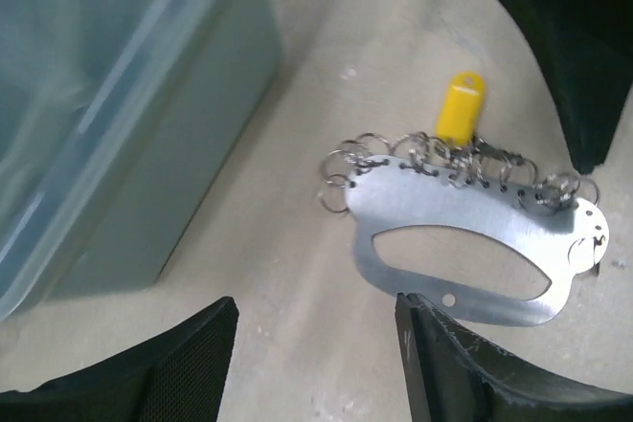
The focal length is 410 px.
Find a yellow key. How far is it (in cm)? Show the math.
Position in the image: (458, 119)
Edges: (444, 102), (479, 113)
Size in the image = sqrt((479 - 444)**2 + (113 - 102)**2) = 37 px
Real size ~ 2.3 cm
Depth = focal length * real size / size in the image = 410 * 2.3 / 37 = 25.5 cm
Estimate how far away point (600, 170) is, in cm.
24.0
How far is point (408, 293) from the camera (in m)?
0.241
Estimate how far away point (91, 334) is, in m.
0.262
